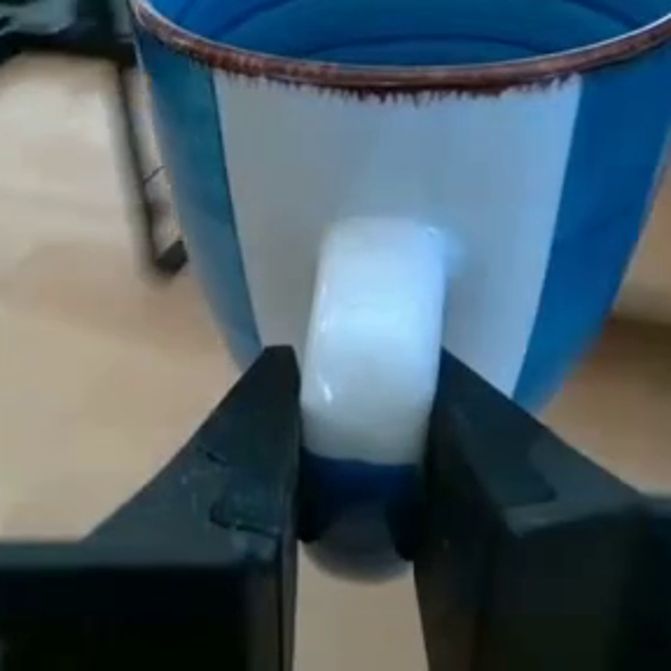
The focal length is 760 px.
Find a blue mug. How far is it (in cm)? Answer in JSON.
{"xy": [417, 136], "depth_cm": 9.3}
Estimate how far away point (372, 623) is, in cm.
21.1
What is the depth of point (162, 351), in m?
0.306
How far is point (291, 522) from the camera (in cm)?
6.7
